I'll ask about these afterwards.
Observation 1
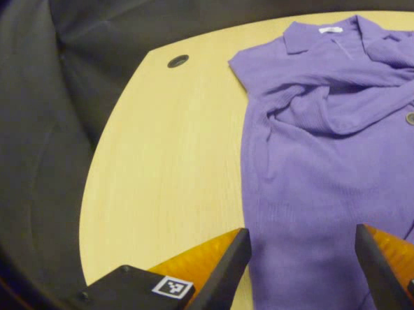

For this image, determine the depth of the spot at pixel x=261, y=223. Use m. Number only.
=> 0.217
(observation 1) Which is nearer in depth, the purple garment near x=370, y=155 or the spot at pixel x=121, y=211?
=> purple garment near x=370, y=155
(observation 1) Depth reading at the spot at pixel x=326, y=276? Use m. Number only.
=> 0.156
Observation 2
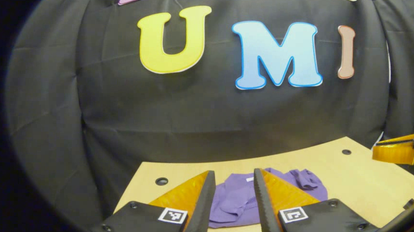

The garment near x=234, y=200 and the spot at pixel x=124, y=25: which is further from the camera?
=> spot at pixel x=124, y=25
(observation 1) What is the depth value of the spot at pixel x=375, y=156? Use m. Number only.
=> 0.194
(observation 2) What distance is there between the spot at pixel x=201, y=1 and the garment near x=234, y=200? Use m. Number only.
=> 0.981
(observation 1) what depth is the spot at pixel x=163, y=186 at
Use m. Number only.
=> 0.312
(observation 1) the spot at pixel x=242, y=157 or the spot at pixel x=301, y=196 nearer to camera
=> spot at pixel x=301, y=196
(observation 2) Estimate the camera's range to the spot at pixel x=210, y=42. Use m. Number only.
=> 0.602
